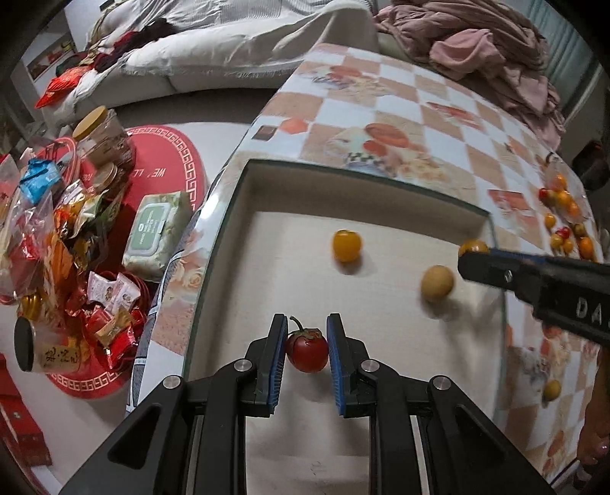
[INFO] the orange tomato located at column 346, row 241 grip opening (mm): 20
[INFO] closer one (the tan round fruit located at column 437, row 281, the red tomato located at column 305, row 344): red tomato
